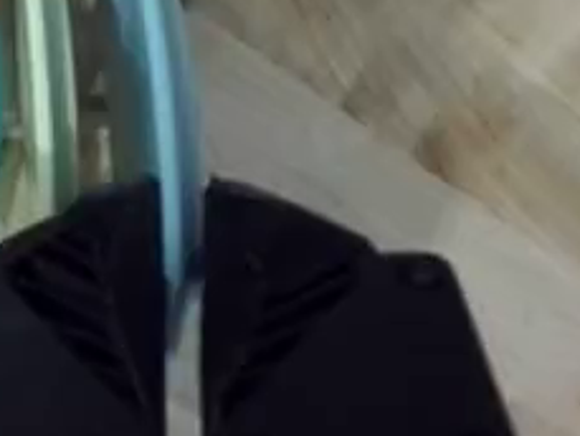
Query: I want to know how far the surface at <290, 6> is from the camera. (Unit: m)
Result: 0.303 meters
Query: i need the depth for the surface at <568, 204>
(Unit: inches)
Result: 14.1 inches
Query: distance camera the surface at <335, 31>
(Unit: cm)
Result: 31.0 centimeters
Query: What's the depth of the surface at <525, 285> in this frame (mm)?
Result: 374 millimeters
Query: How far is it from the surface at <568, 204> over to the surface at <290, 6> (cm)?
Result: 13.2 centimeters
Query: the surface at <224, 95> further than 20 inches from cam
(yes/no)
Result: No
